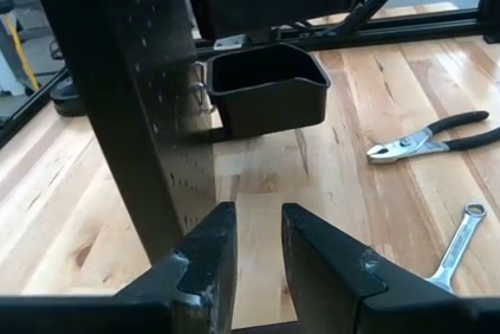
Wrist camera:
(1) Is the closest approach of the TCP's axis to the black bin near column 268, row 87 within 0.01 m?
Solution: no
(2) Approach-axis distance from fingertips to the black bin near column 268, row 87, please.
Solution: 234 mm
